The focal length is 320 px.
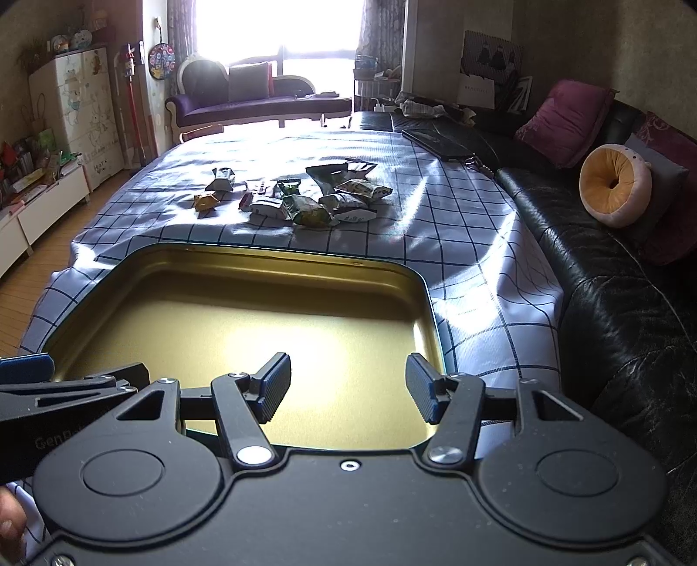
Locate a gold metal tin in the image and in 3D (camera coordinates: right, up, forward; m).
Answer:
(244,257), at (-0.112, 0.026, 0.324)

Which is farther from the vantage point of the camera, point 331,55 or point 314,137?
point 331,55

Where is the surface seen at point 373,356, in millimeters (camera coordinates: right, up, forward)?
(17, -59, 258)

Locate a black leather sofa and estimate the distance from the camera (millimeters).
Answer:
(609, 282), 668 millimeters

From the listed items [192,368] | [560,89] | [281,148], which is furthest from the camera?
[560,89]

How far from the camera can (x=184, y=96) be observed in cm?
229.5

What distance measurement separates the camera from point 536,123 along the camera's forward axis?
1614mm

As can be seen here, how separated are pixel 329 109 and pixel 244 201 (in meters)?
2.555

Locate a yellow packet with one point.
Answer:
[206,201]

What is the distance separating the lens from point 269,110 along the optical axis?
245.6 cm

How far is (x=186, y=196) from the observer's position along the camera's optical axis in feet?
1.414

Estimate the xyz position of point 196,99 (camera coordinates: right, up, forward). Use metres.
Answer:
(-1.479, 1.728, 2.456)

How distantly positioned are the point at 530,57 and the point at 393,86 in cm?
119.7

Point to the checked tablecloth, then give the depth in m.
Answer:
(458,209), 0.421 m

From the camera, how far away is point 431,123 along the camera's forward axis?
5.792ft

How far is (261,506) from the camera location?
42 millimetres

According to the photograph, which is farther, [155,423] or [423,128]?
[423,128]

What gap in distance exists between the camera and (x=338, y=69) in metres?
2.676

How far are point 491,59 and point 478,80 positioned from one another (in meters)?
0.277

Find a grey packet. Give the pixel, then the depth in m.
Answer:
[222,178], 0.429 m

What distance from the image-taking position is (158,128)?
228.3 centimetres

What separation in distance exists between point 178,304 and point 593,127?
1986mm
